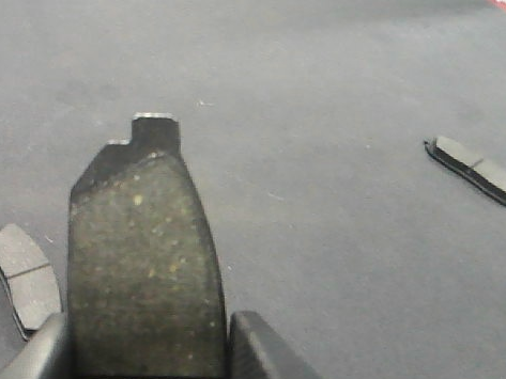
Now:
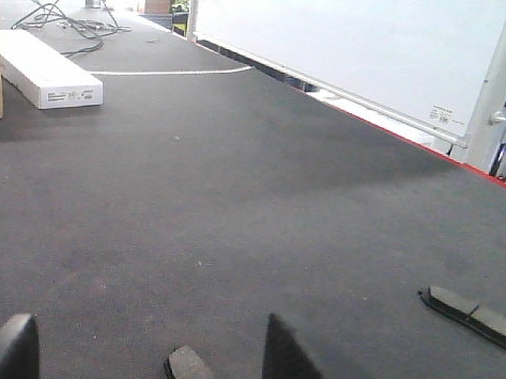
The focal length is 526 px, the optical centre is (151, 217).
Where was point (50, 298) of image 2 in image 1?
[44, 132]
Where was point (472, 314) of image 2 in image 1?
[474, 167]
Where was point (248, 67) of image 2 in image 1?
out of view
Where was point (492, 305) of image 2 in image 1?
[497, 159]
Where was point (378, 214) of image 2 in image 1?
[397, 55]
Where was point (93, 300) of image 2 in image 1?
[88, 136]
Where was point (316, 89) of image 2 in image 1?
out of view
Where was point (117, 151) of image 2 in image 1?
out of view
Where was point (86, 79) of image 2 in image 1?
out of view
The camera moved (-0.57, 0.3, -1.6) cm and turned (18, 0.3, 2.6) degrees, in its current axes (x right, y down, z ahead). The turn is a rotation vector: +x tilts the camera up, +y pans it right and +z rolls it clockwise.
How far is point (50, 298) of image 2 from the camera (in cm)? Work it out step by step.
Match in image 1: (44, 132)
Lens distortion: small
Corrected for the turn = (44, 132) rotated by (-18, -0.3, -2.6) degrees = (41, 304)
Parallax in x = 41 - 50 = -9 px, too small to triangulate
Depth by eye ≈ 52.3 cm
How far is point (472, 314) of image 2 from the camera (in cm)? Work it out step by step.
Match in image 1: (474, 167)
Lens distortion: small
Corrected for the turn = (474, 167) rotated by (-18, -0.3, -2.6) degrees = (476, 319)
Parallax in y = 319 - 314 = 5 px, too small to triangulate
Depth by eye ≈ 53.4 cm
